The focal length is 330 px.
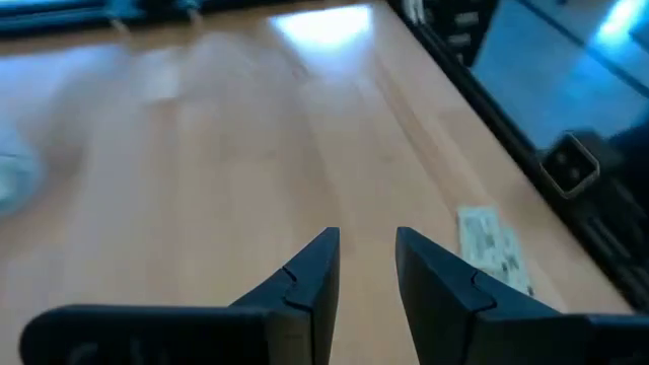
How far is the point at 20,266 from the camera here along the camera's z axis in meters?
0.269

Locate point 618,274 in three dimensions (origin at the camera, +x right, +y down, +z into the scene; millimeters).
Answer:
(235, 71, 262)

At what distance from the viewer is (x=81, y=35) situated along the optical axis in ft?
1.580

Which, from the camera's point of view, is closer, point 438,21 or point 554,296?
point 554,296

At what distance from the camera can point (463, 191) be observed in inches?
12.37

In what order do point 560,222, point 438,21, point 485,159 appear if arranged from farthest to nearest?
point 438,21 > point 485,159 > point 560,222

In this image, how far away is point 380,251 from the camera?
0.277 metres

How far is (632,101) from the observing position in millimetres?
1687

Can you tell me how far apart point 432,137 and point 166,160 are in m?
0.282

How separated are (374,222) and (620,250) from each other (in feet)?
0.673

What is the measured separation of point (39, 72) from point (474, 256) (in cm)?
56.6

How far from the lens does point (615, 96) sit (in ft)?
5.608

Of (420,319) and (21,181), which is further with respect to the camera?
(21,181)

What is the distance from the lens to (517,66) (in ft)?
6.132

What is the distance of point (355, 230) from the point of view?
0.947 ft

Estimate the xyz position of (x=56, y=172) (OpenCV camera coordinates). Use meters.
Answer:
(-0.274, -0.013, 0.328)

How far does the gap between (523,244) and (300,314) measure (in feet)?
0.937

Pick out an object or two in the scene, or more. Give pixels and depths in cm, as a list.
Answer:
- loose sachets (490, 246): 27.5 cm
